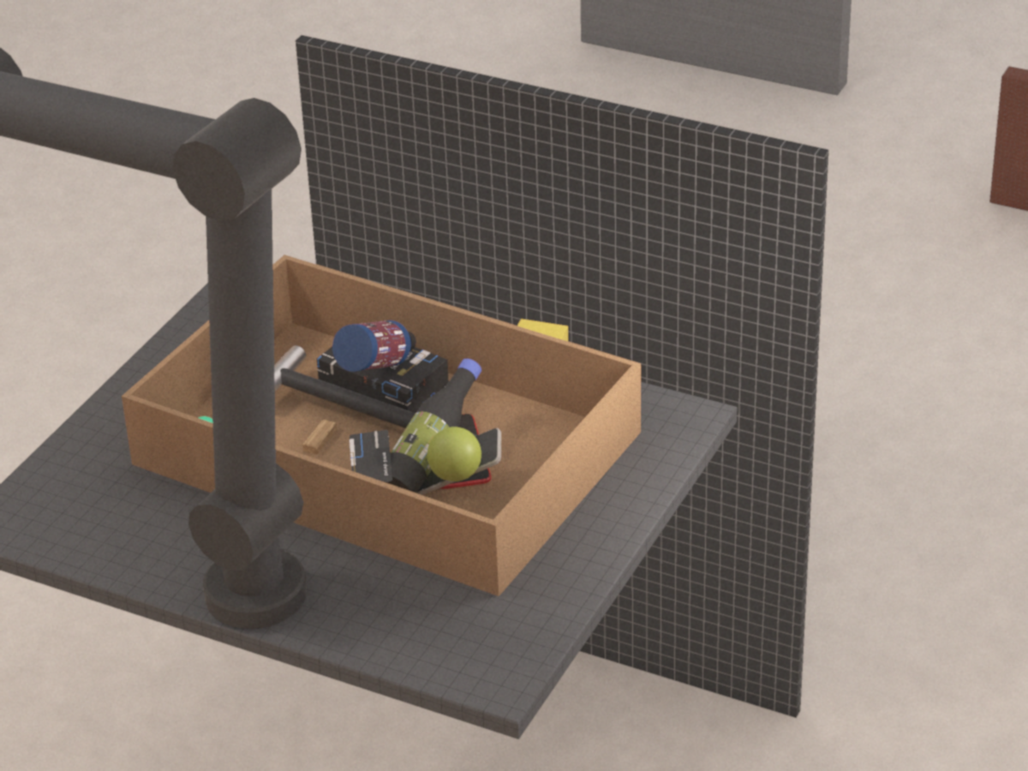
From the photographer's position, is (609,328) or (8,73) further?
(609,328)

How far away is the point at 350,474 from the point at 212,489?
26.3 cm

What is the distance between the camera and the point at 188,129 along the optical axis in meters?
2.889

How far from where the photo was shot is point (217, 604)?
325.4 cm

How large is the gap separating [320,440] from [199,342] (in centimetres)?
23.1

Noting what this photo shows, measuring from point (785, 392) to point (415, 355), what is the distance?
2.136 feet

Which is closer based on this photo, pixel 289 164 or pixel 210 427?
pixel 289 164

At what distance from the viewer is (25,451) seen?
501.9 cm

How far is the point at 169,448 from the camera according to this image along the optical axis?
3.486 meters

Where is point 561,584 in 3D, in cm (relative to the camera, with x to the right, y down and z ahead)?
(6.3, 26.2, 331.3)

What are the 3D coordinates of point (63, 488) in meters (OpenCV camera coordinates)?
(-0.628, 0.144, 3.509)

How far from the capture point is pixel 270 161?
9.365ft

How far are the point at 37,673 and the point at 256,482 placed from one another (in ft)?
4.904

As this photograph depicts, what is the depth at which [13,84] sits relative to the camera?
308.9cm

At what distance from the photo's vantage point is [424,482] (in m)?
3.461

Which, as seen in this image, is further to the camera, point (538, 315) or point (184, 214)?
point (184, 214)

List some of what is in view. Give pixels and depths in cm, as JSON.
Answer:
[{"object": "bottle", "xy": [372, 345], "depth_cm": 349.6}]

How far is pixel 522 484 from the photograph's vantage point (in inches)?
137.04
